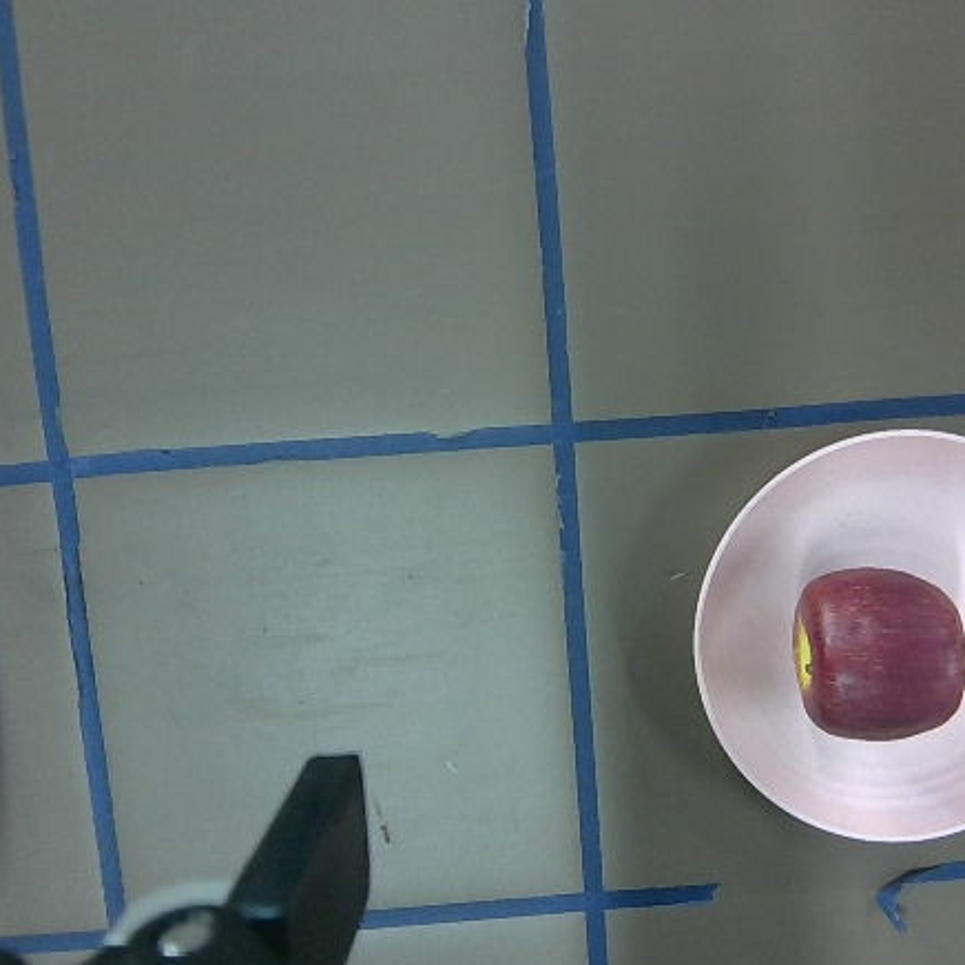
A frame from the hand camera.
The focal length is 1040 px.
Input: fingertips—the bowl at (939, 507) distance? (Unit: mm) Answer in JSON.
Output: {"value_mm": 373}
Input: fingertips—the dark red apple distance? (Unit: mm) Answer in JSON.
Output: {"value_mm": 293}
